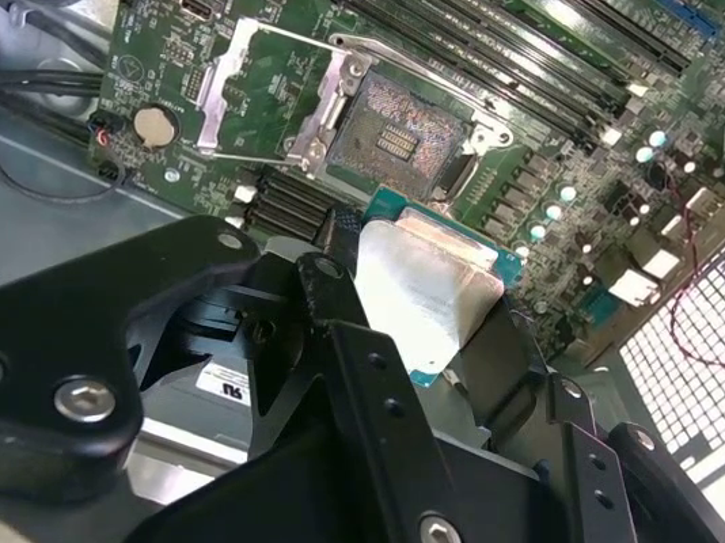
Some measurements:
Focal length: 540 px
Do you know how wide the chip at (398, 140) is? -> 5.7 centimeters
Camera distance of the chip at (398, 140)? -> Approximately 27.5 centimeters.
